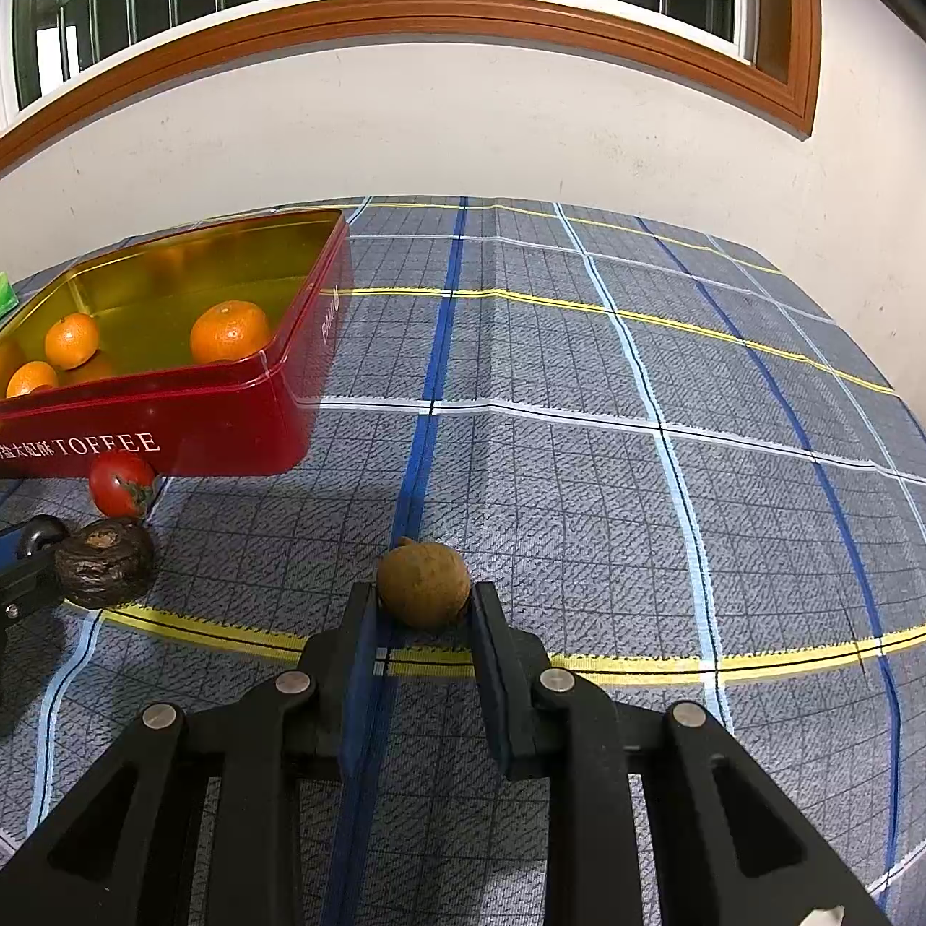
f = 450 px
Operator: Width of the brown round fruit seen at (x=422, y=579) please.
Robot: About 2.5cm
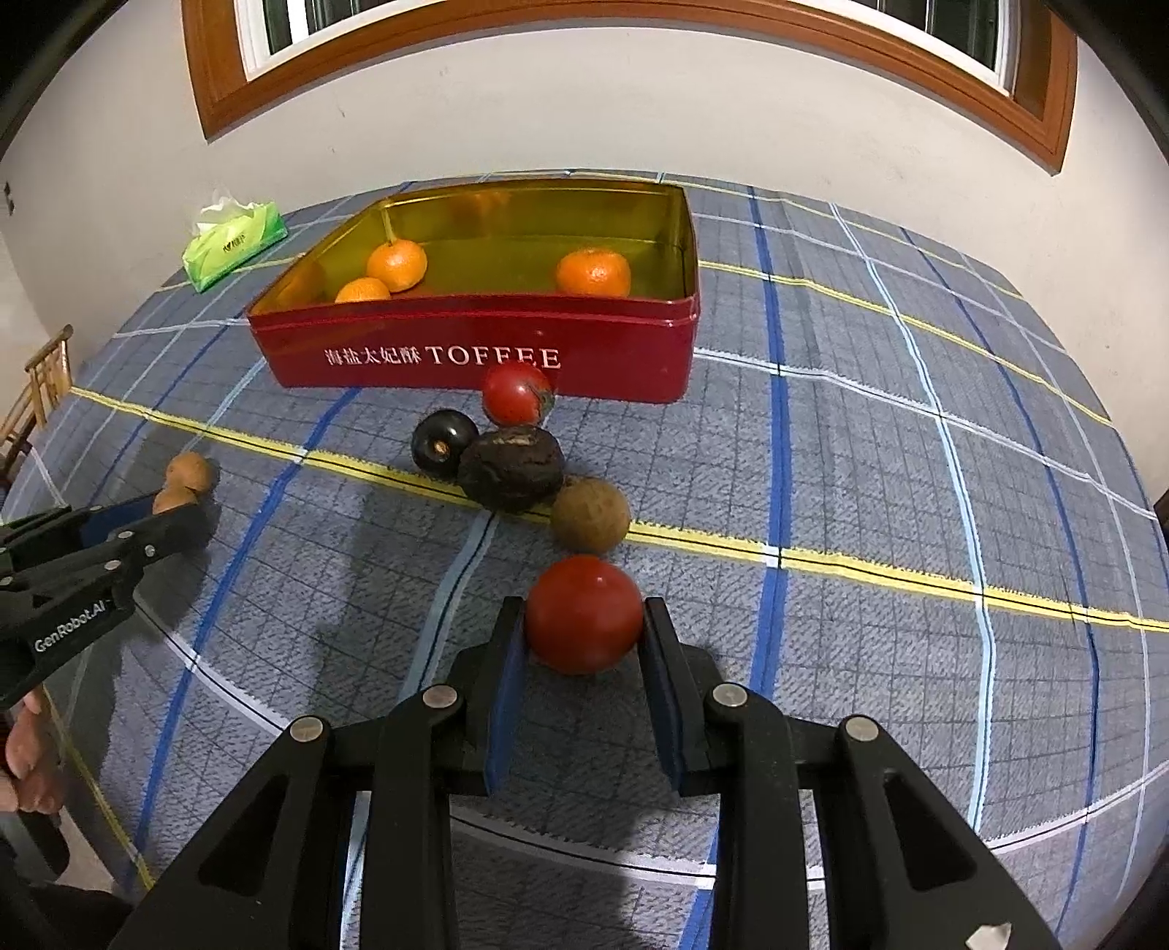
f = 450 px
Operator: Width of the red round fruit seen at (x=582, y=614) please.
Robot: About 2.9cm
